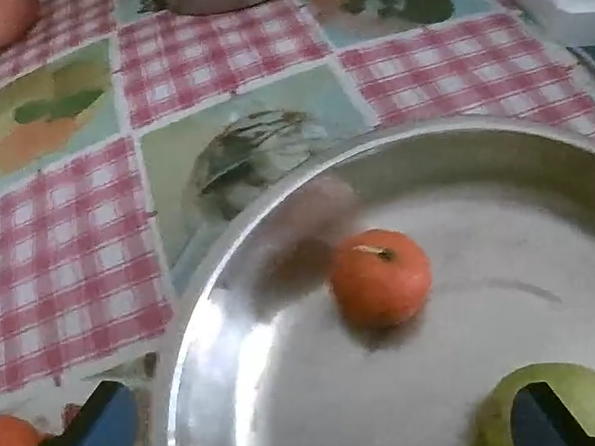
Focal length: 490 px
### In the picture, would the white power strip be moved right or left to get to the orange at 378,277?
left

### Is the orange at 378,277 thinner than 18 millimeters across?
No.

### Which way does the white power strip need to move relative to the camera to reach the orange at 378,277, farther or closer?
closer

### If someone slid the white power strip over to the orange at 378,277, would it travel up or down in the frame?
down

